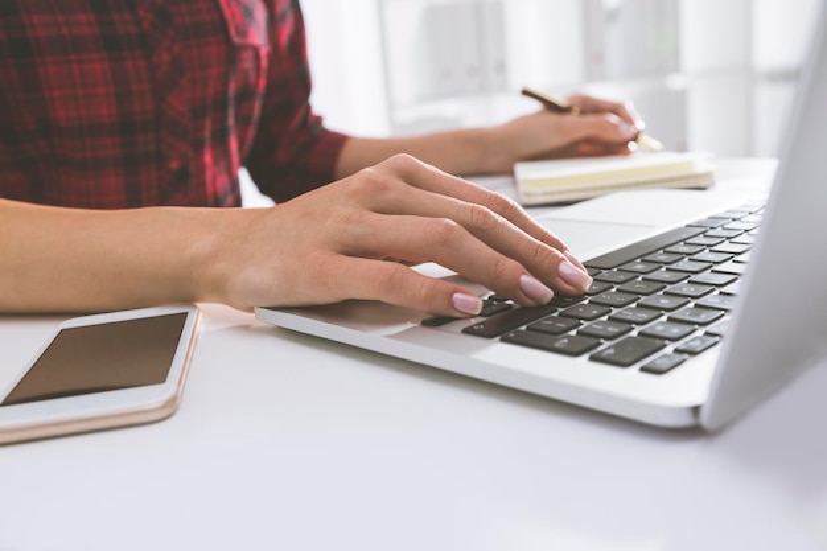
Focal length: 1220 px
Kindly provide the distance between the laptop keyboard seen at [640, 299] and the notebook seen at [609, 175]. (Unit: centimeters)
Somewhere around 33.5 cm.
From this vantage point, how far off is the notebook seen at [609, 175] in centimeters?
Maybe 85.4 cm.
